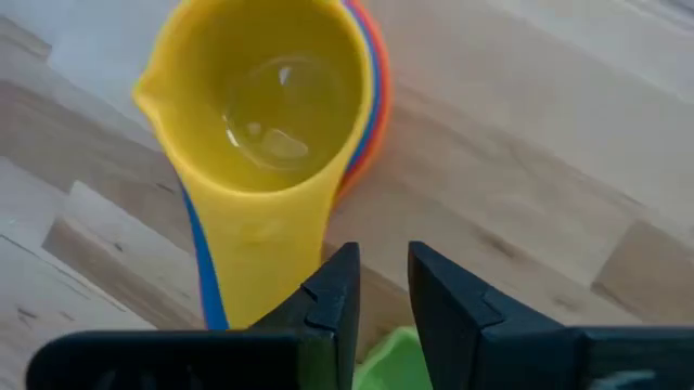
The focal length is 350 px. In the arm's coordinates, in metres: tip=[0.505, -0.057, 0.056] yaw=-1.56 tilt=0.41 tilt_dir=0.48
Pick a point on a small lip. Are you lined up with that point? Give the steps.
Small lip: at (145, 85)
Spot straight below the gripper: (398, 236)
Gap right in the picture ≈ -0.078 m
Gap up in the picture ≈ 0.055 m
Picture right, in the arm's axes = (cos(yaw), sin(yaw)) = (cos(-1.56), sin(-1.56)) = (0.011, -1.000)
Picture up, in the arm's axes = (-sin(yaw), cos(yaw)) = (1.000, 0.011)
Move = gap right × picture right + gap up × picture up = -0.078 × (0.011, -1.000) + 0.055 × (1.000, 0.011) = (0.054, 0.079) m
Goal = tip + move = (0.505, -0.057) + (0.054, 0.079) = (0.559, 0.022) m
Distance to move = √(0.054² + 0.079²) = 0.096 m
Lined up (within 0.02 m)? 0.096 ≥ 0.02, so no
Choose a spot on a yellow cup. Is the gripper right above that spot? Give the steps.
Yellow cup: at (254, 92)
Spot straight below the gripper: (398, 236)
Gap right in the picture ≈ -0.063 m
Gap up in the picture ≈ 0.066 m
Picture right, in the arm's axes = (cos(yaw), sin(yaw)) = (cos(-1.56), sin(-1.56)) = (0.011, -1.000)
Picture up, in the arm's axes = (-sin(yaw), cos(yaw)) = (1.000, 0.011)
Move = gap right × picture right + gap up × picture up = -0.063 × (0.011, -1.000) + 0.066 × (1.000, 0.011) = (0.065, 0.064) m
Goal = tip + move = (0.505, -0.057) + (0.065, 0.064) = (0.570, 0.007) m
Distance to move = √(0.065² + 0.064²) = 0.091 m
Lined up (within 0.02 m)? 0.091 ≥ 0.02, so no
